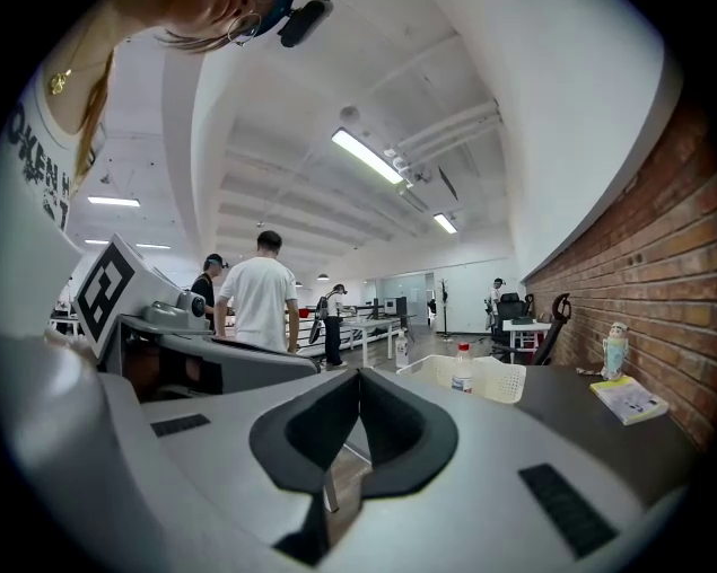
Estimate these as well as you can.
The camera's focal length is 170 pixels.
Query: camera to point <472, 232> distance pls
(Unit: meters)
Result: 4.479 meters
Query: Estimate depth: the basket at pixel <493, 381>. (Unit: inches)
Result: 17.5 inches
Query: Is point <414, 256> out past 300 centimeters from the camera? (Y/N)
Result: Y
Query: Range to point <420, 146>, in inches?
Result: 60.2 inches
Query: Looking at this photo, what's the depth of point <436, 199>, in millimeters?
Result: 2560 millimeters
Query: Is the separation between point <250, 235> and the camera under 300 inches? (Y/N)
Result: Y
